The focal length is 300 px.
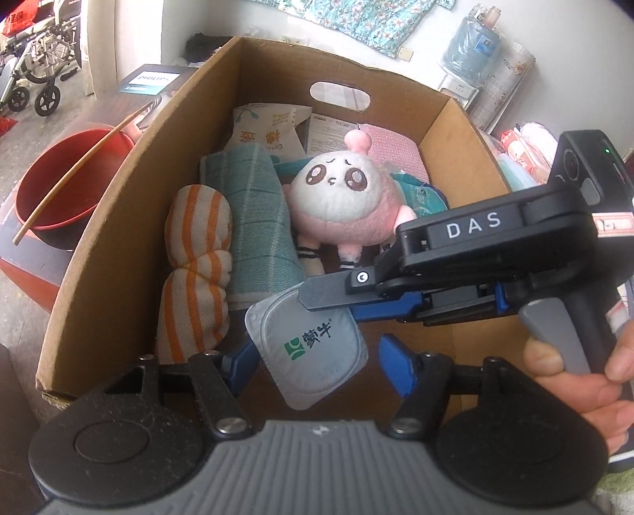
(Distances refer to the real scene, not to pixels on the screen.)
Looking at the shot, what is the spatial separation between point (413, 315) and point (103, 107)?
0.60m

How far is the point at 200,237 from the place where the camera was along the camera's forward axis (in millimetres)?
181

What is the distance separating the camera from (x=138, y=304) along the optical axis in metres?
0.15

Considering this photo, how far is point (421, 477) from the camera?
43 millimetres

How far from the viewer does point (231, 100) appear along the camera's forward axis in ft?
0.96

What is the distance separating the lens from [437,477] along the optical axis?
0.138ft

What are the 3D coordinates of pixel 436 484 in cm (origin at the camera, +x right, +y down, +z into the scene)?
(2.1, 3.9, 4.1)

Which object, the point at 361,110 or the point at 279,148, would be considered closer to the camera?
the point at 279,148

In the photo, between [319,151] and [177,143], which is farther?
[319,151]

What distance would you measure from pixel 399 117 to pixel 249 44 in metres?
0.21

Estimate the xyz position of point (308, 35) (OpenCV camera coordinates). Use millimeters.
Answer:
(-66, -1400, 1343)

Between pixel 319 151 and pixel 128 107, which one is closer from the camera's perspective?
pixel 319 151

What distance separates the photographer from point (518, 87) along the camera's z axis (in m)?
1.39

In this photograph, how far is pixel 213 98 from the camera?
0.23m

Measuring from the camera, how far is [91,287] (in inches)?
4.01

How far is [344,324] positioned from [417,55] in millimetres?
1929

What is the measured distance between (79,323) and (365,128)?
14.22 inches

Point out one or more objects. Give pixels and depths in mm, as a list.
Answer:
- cardboard box [119, 190]: 118 mm
- yogurt pouch [313, 349]: 160 mm
- red basin [89, 182]: 262 mm
